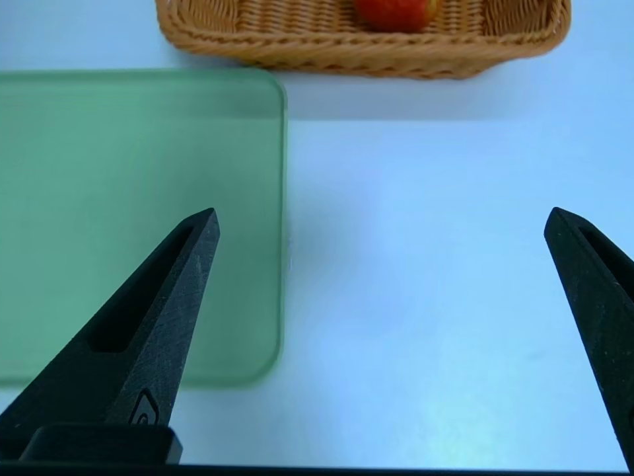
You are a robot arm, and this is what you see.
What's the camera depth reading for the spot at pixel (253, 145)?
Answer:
The spot at pixel (253, 145) sits about 14.9 inches away.
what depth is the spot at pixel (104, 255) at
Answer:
The depth is 14.4 inches.
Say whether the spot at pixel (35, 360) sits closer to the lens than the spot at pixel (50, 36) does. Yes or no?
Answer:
Yes
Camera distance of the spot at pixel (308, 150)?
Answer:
Estimated at 14.8 inches.
